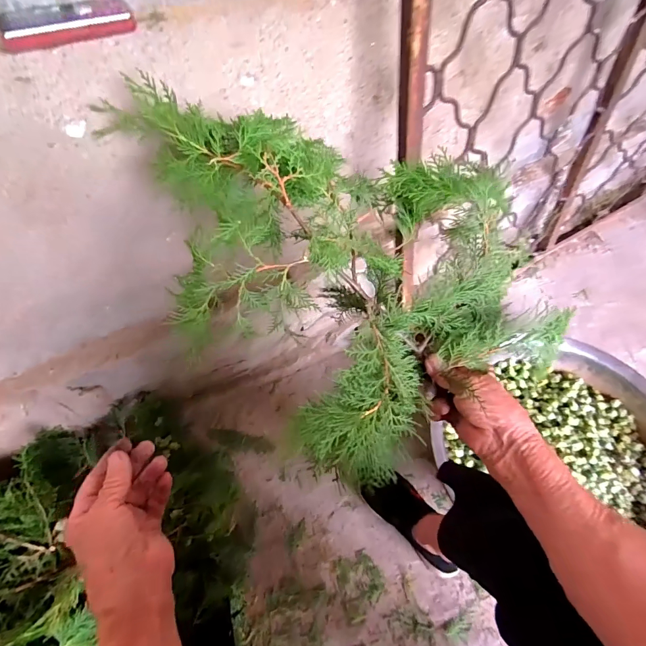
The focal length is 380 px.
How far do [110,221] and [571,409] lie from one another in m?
0.870

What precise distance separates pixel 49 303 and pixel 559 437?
0.881 m

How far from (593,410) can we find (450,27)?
28.57 inches

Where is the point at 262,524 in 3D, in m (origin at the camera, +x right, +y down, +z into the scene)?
(-0.117, 0.391, 0.739)

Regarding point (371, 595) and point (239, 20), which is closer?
point (239, 20)

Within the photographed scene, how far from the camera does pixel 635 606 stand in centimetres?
25.9

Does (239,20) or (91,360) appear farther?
(91,360)

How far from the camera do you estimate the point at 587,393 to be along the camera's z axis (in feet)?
2.542

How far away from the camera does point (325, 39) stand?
19.67 inches

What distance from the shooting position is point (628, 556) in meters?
0.271

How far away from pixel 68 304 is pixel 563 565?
2.290ft

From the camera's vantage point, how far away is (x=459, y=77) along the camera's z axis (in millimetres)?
653

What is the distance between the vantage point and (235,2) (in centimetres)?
45.3

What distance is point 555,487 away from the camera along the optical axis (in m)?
0.307

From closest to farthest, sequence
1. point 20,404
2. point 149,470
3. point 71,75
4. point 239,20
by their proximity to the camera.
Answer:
point 149,470
point 71,75
point 239,20
point 20,404

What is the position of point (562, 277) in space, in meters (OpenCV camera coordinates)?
(0.644, -0.123, 1.024)

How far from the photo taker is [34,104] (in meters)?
0.405

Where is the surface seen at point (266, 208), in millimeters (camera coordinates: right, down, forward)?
(-67, -135, 448)

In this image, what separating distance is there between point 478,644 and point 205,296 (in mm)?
702

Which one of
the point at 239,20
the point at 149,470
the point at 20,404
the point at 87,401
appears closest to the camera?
the point at 149,470

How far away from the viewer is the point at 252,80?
49.3 centimetres

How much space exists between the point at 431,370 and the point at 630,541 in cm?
19.6
